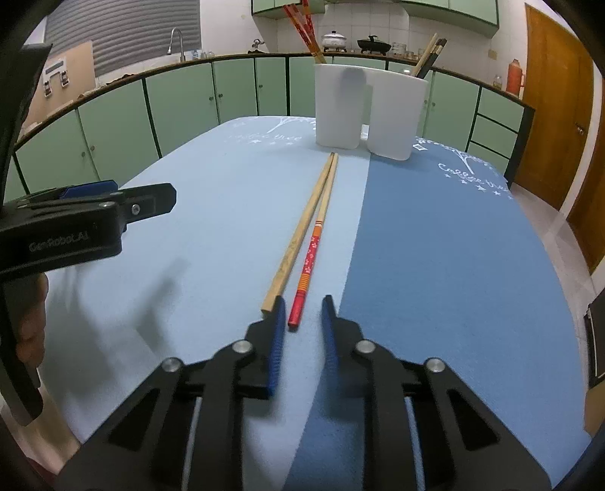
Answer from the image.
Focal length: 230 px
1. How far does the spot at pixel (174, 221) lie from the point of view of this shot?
Roughly 0.190 metres.
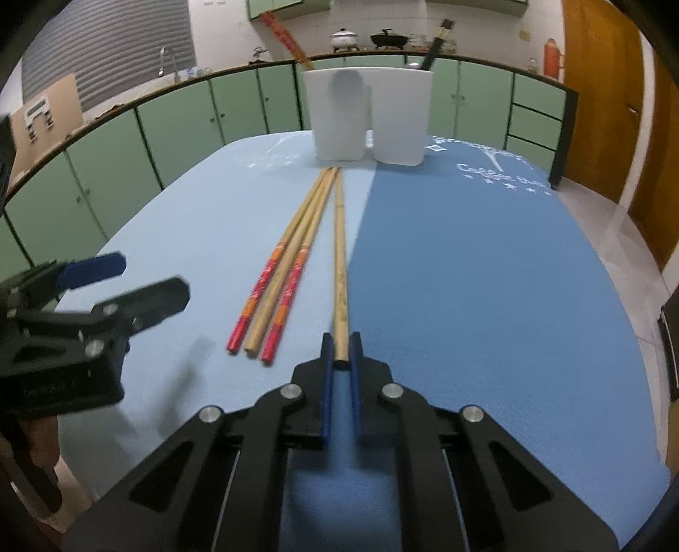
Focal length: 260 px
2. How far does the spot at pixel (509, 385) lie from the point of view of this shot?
Roughly 0.105 metres.
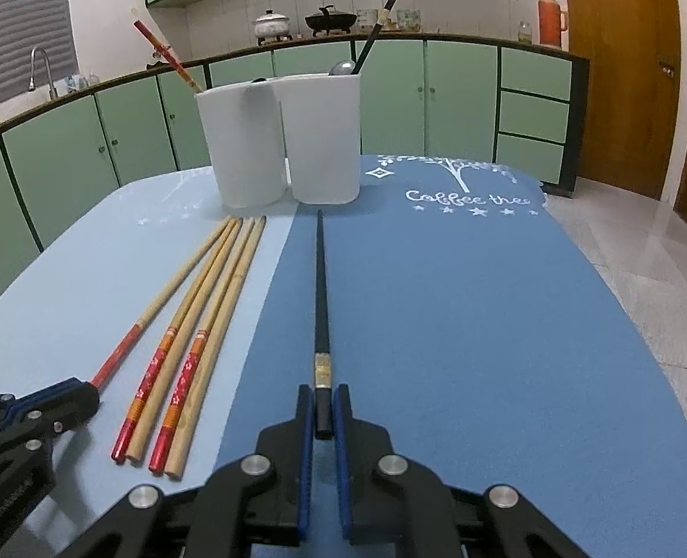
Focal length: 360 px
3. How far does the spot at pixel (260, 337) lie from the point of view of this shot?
Roughly 0.193 metres.
